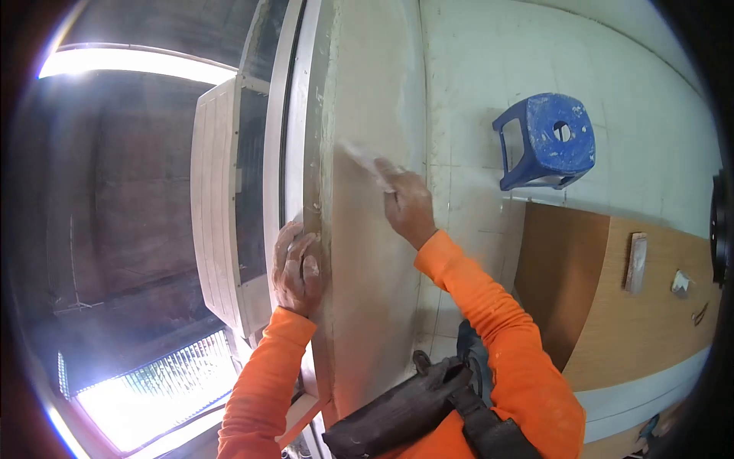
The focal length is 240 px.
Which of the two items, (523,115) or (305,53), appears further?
(523,115)

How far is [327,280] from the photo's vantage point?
410mm

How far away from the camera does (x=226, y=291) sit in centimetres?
66.7

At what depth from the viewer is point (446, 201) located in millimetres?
1064

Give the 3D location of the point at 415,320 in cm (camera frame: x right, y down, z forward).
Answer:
(23.9, 47.9, 114.8)

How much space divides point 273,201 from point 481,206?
91.5cm

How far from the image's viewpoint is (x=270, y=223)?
387mm

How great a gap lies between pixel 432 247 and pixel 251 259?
597 millimetres

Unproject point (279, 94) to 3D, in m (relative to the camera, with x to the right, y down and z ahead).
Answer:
(-0.158, -0.237, 0.343)

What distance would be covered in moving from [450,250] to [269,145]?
35.0 centimetres

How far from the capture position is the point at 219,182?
23.20 inches

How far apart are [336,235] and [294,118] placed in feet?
0.697

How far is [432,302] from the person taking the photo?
44.31 inches

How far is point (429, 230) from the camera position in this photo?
37.8 centimetres

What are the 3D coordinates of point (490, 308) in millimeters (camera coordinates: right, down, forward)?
(194, 128, 326)

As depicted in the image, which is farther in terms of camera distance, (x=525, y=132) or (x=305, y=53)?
(x=525, y=132)

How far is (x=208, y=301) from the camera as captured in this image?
2.514 ft

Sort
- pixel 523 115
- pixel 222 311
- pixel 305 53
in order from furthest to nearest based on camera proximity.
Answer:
pixel 222 311 → pixel 523 115 → pixel 305 53

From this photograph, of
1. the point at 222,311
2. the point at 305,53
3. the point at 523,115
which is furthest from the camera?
the point at 222,311

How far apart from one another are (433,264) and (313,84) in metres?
0.361

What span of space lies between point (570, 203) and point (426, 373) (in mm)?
1058

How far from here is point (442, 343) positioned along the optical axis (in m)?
1.175

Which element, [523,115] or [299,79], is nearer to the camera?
[299,79]
